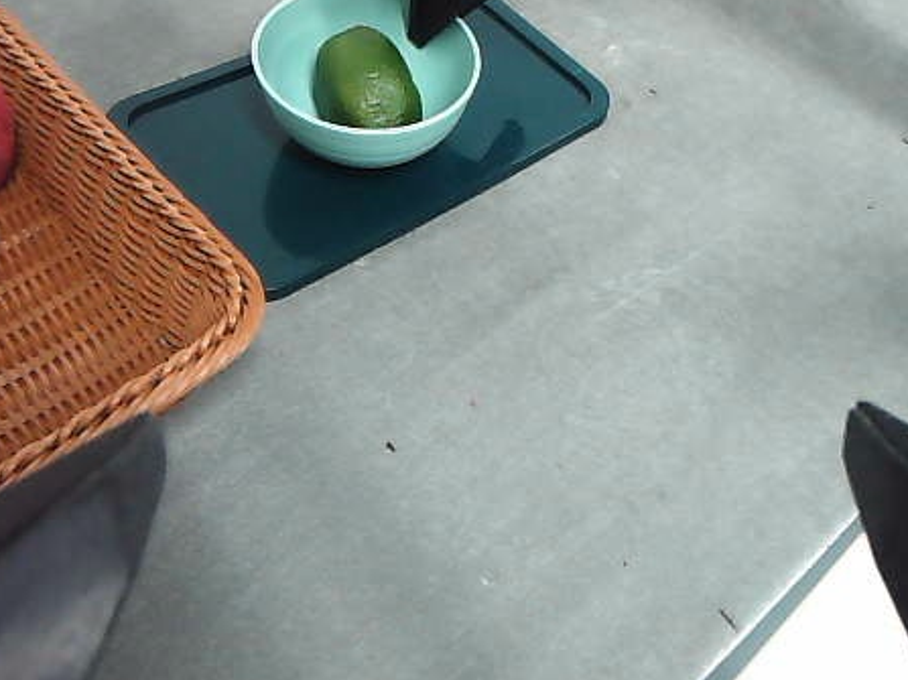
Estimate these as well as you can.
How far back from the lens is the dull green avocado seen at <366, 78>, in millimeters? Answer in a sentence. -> The dull green avocado seen at <366, 78> appears at a camera distance of 502 mm.
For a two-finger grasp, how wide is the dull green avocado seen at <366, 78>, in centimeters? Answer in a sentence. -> To fit around the dull green avocado seen at <366, 78>, the fingers should spread 5.3 cm.
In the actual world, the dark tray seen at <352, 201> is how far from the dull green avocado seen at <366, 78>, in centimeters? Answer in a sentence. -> Measured point to point, the dark tray seen at <352, 201> and the dull green avocado seen at <366, 78> are 6.8 cm apart.
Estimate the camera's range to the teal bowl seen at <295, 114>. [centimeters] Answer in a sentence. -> From where the picture was taken, the teal bowl seen at <295, 114> is about 47.3 cm away.
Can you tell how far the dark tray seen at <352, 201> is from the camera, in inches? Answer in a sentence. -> The dark tray seen at <352, 201> sits 19.9 in from the camera.
